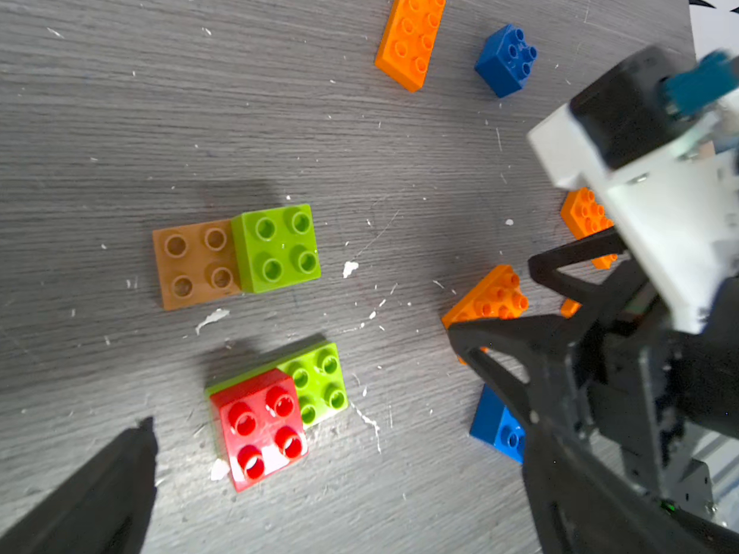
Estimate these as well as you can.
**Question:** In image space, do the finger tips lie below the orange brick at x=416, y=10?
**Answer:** yes

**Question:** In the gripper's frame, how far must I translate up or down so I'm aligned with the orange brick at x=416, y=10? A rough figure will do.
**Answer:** up: 0.09 m

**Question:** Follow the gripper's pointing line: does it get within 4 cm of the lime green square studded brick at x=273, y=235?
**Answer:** yes

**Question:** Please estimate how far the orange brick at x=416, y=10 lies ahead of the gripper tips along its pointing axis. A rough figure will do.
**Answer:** ~0.21 m

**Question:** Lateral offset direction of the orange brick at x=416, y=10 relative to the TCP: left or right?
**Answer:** right

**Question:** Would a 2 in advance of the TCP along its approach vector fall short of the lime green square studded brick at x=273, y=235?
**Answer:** yes

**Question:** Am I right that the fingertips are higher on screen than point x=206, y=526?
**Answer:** yes

